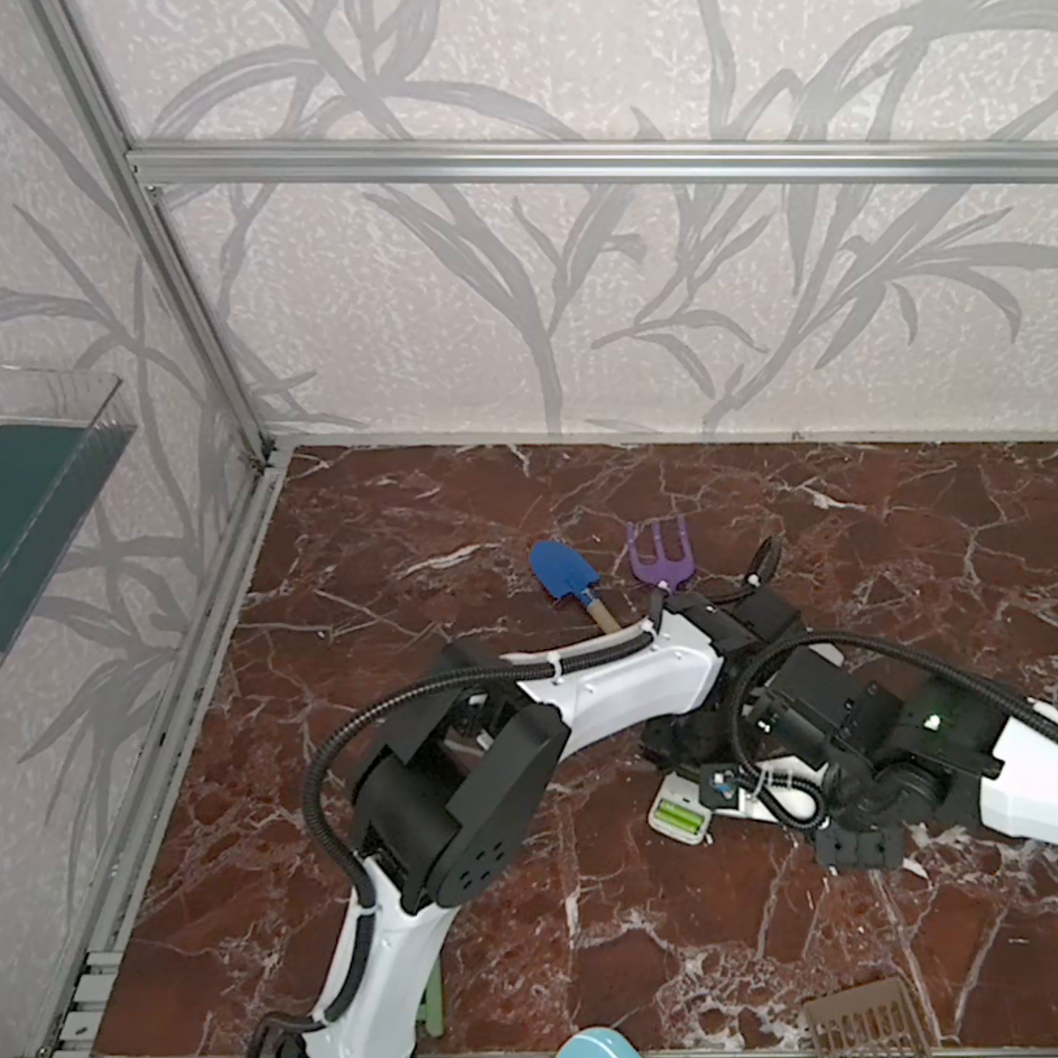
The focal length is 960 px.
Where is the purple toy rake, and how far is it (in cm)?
(661, 570), 111.8 cm
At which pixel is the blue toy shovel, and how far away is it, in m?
(563, 572), 1.111 m
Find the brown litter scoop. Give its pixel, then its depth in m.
(876, 1052), 0.793 m
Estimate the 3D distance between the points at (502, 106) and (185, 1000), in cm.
86.9
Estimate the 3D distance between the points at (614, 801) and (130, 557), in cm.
58.0
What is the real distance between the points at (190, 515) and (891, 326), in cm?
87.4
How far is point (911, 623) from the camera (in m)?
1.08
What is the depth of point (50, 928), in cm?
88.2
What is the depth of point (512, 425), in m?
1.29
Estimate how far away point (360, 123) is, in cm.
96.2
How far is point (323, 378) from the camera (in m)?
1.22
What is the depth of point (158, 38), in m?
0.89
